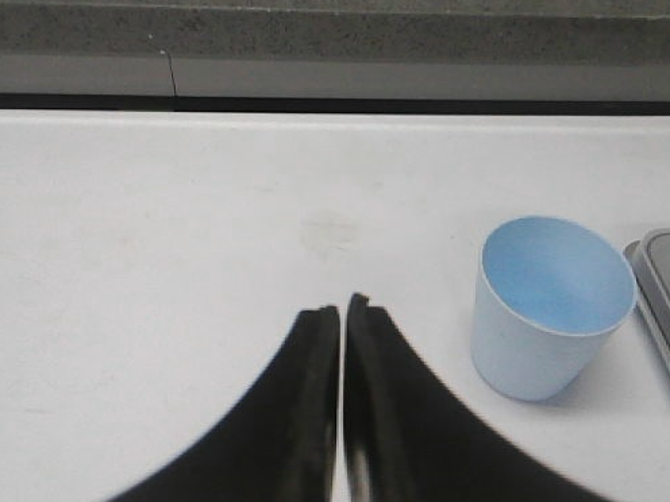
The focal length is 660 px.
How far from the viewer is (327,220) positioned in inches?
18.07

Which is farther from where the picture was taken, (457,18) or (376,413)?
(457,18)

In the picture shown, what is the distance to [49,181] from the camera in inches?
18.62

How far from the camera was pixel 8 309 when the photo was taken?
0.402 meters

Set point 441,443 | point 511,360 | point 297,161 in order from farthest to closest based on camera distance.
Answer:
point 297,161
point 511,360
point 441,443

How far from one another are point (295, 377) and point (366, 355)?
0.012 meters

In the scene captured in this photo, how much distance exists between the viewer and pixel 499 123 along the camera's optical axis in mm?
536

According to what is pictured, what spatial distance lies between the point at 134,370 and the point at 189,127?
21.5 centimetres

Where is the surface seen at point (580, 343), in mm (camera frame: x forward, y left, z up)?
(316, -115, -43)

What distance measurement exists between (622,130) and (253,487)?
542 mm

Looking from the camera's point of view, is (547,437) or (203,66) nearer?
(547,437)

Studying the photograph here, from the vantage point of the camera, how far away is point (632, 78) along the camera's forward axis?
0.533 metres

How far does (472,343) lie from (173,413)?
169 millimetres

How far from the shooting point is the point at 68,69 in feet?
1.665

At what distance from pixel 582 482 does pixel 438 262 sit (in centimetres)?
15.3

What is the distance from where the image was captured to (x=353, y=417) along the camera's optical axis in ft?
0.343

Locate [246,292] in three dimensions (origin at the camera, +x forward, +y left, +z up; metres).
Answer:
(0.417, 0.055, -0.025)

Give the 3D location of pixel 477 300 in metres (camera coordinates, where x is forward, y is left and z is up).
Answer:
(0.353, -0.075, -0.026)

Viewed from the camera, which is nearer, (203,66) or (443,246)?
(443,246)

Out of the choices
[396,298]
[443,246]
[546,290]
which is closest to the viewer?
[546,290]

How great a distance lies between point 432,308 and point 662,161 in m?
0.239

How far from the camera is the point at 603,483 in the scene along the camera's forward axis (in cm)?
34.7

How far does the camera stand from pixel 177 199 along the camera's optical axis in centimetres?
46.7
